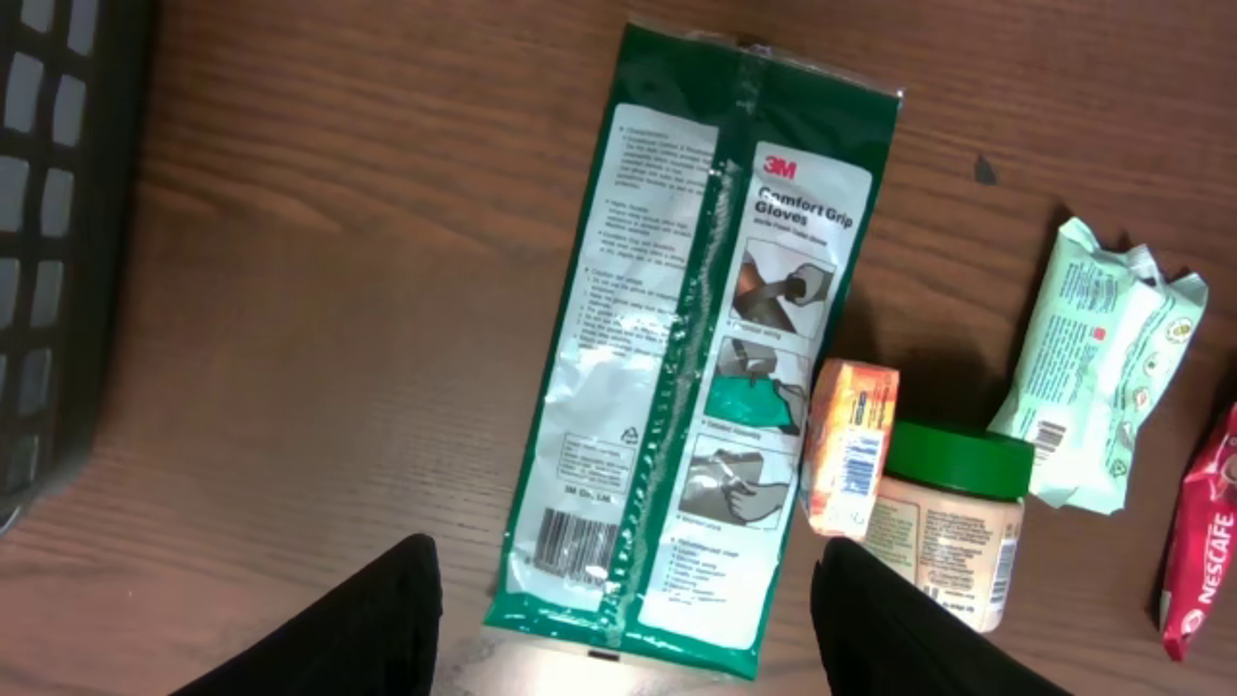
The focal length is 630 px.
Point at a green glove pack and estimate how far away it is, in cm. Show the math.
Position in the image: (745, 138)
Opposite edges: (616, 653), (767, 49)
Apparent size = √((767 − 616)² + (653 − 49)²) = 623 px
True size ≈ 30.3 cm
Distance from the camera = focal length × true size / apparent size = 630 × 30.3 / 623 = 30.6 cm
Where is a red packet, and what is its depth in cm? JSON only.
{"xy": [1205, 528], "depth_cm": 31.8}
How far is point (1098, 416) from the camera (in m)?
0.299
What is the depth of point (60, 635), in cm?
30.9
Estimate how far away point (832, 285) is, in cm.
30.8
